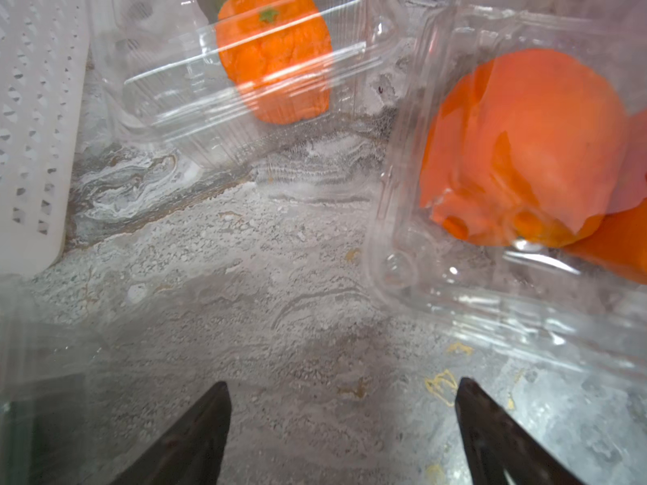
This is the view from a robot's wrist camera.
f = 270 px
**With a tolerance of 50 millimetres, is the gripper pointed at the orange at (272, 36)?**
no

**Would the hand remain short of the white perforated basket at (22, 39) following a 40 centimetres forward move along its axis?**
no

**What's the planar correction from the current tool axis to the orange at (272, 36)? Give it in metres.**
left 0.035; up 0.111

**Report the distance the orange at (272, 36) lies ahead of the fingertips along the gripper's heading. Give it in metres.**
0.100

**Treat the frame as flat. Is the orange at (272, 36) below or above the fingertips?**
above

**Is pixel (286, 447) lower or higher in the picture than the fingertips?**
lower

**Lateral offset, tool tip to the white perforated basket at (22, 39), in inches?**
left 9.2

